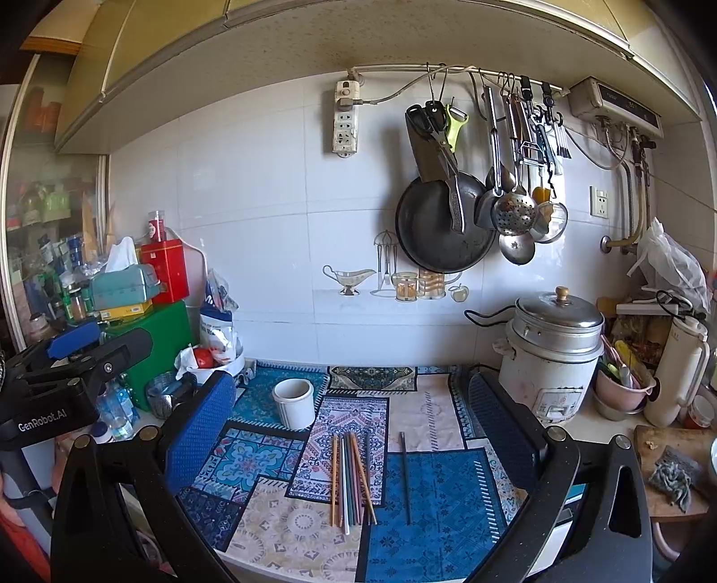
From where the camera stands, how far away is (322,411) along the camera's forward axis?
64.9 centimetres

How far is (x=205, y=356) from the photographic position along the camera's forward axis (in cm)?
67.4

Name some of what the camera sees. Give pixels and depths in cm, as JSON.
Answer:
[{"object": "thin coloured chopsticks", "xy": [351, 480], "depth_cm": 43.7}]

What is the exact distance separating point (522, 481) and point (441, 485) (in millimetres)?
466

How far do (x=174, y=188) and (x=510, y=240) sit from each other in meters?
0.98

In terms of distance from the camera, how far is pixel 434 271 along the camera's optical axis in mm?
650

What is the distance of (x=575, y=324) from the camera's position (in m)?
0.41

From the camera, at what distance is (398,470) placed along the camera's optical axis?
17.99 inches

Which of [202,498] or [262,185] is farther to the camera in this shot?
[262,185]

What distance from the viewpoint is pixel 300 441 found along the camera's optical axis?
21.58 inches

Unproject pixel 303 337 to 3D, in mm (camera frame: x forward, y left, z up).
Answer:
(782, 136, -119)

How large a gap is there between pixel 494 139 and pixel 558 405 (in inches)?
23.22

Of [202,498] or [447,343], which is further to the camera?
[447,343]

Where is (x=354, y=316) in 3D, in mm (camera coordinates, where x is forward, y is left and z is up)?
(739, -10, -53)

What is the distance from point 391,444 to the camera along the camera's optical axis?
0.53 m

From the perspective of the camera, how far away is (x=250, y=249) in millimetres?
731

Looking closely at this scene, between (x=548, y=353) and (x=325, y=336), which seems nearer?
(x=548, y=353)

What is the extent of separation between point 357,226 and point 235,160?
1.313ft
